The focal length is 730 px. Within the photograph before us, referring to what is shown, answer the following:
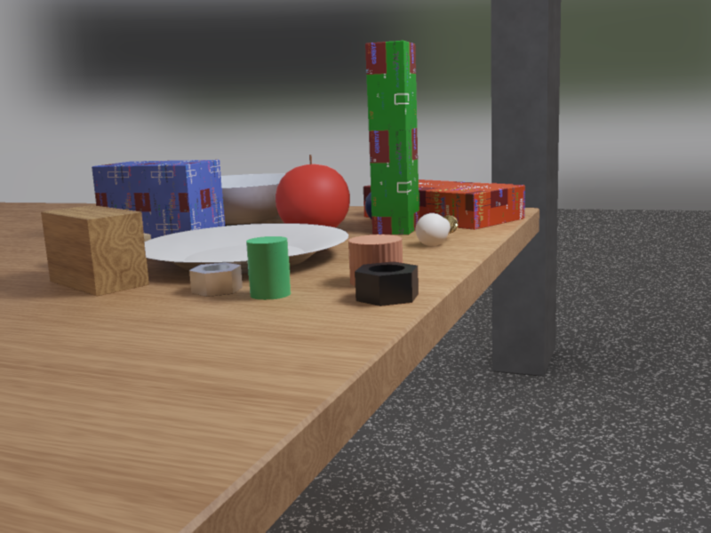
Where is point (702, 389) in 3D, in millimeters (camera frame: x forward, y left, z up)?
(1848, -875, -310)

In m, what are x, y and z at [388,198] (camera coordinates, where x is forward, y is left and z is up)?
(0.729, -0.033, 0.068)

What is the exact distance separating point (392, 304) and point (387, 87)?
0.303m

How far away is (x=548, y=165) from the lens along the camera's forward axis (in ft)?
6.224

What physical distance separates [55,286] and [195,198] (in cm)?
20.4

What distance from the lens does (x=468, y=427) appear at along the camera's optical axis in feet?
5.538

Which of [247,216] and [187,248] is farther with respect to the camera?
[247,216]

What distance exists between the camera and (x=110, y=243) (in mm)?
537

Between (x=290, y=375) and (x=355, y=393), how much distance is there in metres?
0.033

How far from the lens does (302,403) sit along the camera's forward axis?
1.057 feet

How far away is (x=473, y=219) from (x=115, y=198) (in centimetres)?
37.1

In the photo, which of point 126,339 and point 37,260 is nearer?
point 126,339

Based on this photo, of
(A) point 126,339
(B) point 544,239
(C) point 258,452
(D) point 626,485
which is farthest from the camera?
(B) point 544,239

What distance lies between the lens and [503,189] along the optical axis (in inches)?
30.27

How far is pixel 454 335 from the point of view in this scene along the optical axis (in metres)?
2.368

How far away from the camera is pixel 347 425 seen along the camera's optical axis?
346 mm

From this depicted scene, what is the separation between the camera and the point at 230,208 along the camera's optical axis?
819mm
